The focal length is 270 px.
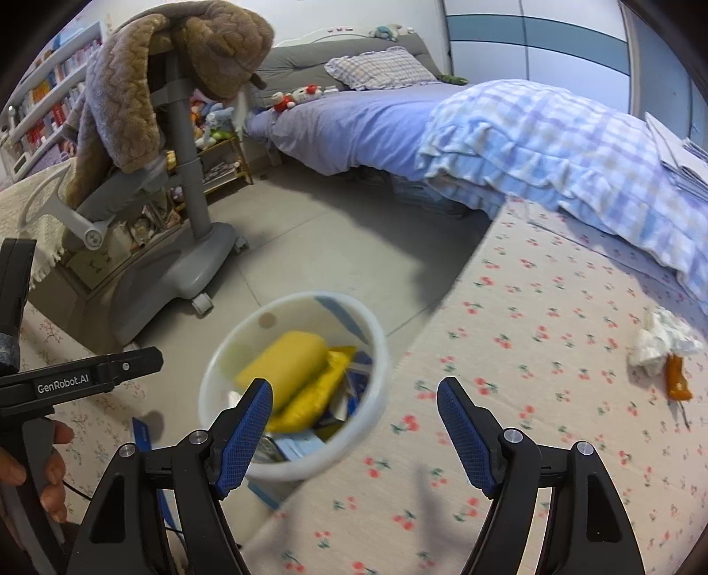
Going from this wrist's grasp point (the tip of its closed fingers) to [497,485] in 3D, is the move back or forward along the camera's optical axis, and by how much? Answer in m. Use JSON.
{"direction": "back", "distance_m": 0.073}

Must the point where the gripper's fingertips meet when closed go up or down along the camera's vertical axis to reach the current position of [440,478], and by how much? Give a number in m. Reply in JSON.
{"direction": "down", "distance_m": 0.073}

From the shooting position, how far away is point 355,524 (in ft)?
0.446

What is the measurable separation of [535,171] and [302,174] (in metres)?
1.301

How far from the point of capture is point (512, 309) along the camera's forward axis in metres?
0.222

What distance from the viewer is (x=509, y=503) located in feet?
0.151

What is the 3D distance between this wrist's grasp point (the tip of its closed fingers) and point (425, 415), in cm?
7.9

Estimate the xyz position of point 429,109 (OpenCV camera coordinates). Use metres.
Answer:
(0.171, -0.477, 0.496)

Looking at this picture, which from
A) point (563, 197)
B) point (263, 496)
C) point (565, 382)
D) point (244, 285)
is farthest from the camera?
point (244, 285)

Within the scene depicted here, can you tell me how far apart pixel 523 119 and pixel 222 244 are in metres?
0.886

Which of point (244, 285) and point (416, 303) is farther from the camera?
point (244, 285)

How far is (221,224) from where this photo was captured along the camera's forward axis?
33.83 inches

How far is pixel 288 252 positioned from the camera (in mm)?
868

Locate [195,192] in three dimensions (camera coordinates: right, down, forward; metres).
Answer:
(-0.518, -0.382, 0.707)

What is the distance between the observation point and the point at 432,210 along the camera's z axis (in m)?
0.884

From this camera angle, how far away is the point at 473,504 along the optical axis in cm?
13.2

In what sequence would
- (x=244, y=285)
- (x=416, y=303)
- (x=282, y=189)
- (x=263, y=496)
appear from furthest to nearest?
(x=282, y=189) → (x=244, y=285) → (x=416, y=303) → (x=263, y=496)

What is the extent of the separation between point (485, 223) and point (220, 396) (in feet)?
2.933

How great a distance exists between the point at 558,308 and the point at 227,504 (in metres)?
0.623

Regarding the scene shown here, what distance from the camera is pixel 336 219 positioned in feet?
3.119

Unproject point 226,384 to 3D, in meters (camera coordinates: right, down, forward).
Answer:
(-0.138, 0.078, 0.260)

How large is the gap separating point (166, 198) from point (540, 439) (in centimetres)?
172.4

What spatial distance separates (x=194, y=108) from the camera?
1.023 m

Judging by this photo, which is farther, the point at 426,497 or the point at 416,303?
the point at 416,303

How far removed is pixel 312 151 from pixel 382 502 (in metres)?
1.097

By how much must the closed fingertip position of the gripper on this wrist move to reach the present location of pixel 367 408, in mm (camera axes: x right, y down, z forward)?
(6, 28, 46)
